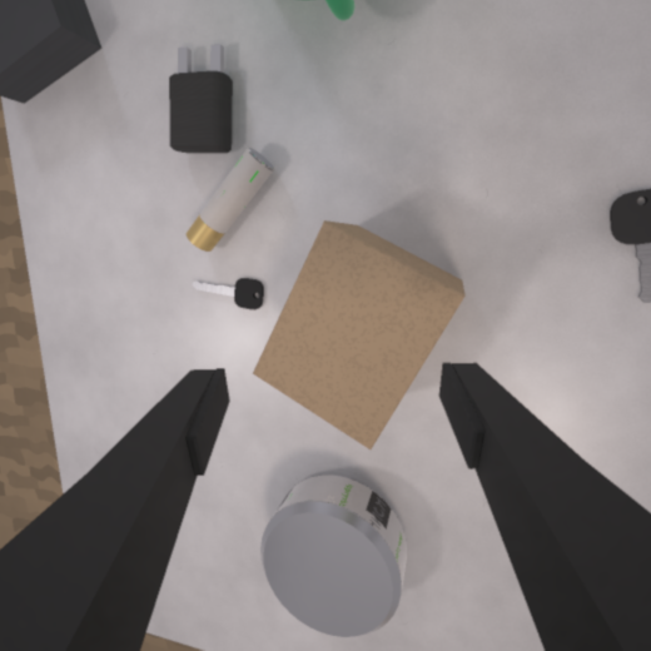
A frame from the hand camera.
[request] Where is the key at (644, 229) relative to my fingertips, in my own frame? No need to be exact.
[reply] Right: 14 cm / up: 2 cm / forward: 9 cm
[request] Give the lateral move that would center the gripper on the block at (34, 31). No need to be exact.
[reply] Left: 18 cm
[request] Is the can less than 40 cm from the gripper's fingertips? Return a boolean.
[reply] True
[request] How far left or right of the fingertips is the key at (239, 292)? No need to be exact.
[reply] Left: 6 cm
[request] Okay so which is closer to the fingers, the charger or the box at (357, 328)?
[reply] The box
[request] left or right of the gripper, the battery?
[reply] Left
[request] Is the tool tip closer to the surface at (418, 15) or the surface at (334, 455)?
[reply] The surface at (334, 455)
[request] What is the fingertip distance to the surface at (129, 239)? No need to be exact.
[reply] Roughly 22 cm
